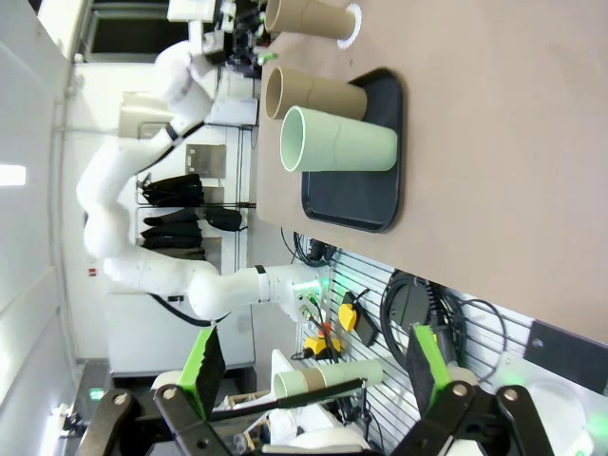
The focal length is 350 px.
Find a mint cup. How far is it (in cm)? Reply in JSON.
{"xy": [319, 142], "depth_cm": 41.9}
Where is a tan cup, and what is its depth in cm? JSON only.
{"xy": [290, 87], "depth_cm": 48.0}
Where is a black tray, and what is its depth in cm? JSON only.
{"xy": [359, 199], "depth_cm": 58.9}
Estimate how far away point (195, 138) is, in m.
4.008
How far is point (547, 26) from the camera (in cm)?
24.1
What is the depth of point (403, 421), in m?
0.685
